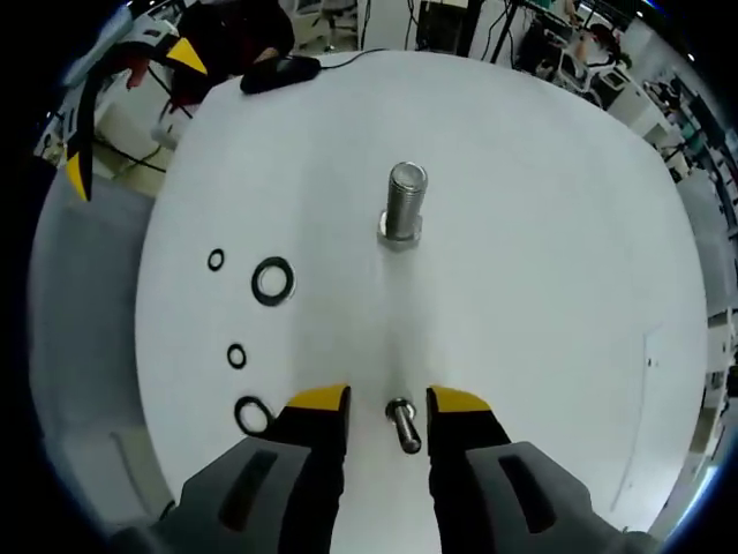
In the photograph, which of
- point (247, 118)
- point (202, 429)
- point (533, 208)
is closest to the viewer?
point (202, 429)

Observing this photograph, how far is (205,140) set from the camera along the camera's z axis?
0.201m

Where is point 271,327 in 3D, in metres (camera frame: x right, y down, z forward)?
(-0.073, 0.031, 0.156)

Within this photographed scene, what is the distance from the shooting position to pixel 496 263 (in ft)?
0.550

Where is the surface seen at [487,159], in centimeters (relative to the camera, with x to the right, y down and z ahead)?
(10.2, -11.3, 19.1)

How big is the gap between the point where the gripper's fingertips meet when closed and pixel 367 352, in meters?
0.034

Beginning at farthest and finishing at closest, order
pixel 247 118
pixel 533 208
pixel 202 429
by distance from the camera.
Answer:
pixel 247 118, pixel 533 208, pixel 202 429

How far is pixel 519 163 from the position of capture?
192 mm

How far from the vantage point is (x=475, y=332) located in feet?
0.513

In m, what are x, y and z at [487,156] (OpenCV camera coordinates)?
(0.103, -0.118, 0.192)

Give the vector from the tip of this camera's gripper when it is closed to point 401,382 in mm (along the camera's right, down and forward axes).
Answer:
(12, 3, 24)

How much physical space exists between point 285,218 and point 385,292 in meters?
0.095

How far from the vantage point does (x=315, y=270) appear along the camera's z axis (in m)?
0.166

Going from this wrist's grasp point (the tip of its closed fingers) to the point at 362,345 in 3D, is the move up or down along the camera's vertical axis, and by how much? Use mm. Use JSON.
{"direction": "up", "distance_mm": 21}

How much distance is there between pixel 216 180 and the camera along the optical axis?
185 millimetres

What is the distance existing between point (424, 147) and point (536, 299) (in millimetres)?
159

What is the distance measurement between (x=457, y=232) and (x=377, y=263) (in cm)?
6.4

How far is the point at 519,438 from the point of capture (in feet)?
0.449

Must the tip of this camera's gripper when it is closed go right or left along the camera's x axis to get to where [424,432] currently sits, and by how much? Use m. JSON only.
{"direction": "right", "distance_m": 0.028}

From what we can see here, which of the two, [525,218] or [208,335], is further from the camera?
[525,218]

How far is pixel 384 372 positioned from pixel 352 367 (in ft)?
0.069

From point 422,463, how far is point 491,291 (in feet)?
0.437

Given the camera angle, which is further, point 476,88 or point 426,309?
point 476,88

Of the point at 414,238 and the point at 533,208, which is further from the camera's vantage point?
the point at 533,208

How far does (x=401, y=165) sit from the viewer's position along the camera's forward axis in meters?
0.109

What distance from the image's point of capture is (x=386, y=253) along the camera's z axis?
0.553 feet

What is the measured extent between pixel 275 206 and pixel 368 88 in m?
0.177
